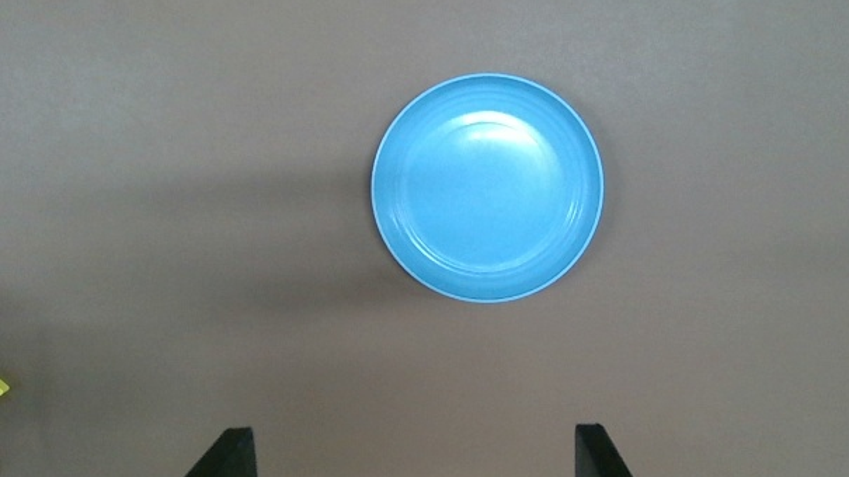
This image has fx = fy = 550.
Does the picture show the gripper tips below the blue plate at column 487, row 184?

Yes.

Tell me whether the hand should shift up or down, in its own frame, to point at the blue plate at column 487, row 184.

Up.

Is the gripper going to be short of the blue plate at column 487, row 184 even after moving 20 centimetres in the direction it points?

Yes.

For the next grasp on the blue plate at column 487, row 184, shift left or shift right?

Right.

